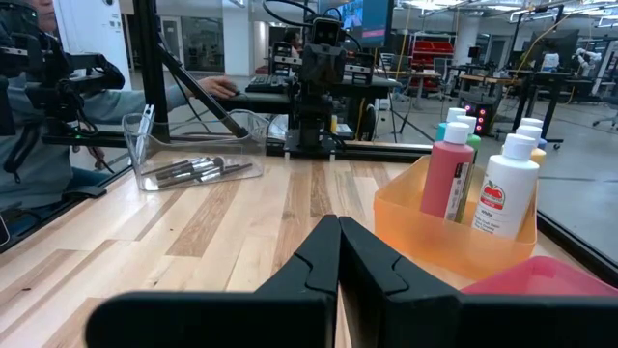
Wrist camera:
quick q: the spot at pixel [143, 144] under 100 cm from the cam? Return a boolean.
=> True
Can you tell if the spot at pixel [177, 38] is closer to the camera than the spot at pixel [33, 283]? Return a boolean.
=> False
Between the spot at pixel [47, 278] and the spot at pixel [245, 161], which is at greater depth? Reply in plain English.
=> It would be the spot at pixel [245, 161].
Which is the far one, the spot at pixel [161, 66] or the spot at pixel [120, 98]? Reply in plain English.
=> Farther: the spot at pixel [120, 98]
If you stretched a string from the spot at pixel [120, 98] straight to the spot at pixel [33, 283], how long would it be? Roughly is fine. Reply in plain English.
=> That's roughly 62 cm.
Quick check: how far is the spot at pixel [161, 66] from the spot at pixel [47, 278]? Roughly is fine. Reply in plain English.
=> Somewhere around 51 cm.
